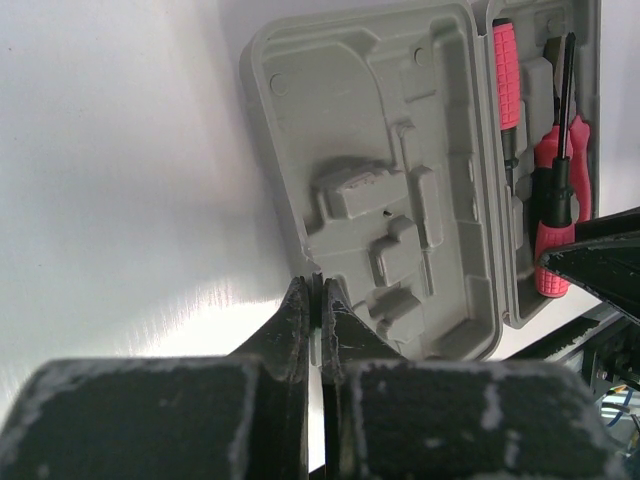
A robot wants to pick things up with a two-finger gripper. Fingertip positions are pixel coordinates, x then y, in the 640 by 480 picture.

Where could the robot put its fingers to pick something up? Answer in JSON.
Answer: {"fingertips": [[352, 142], [370, 232]]}

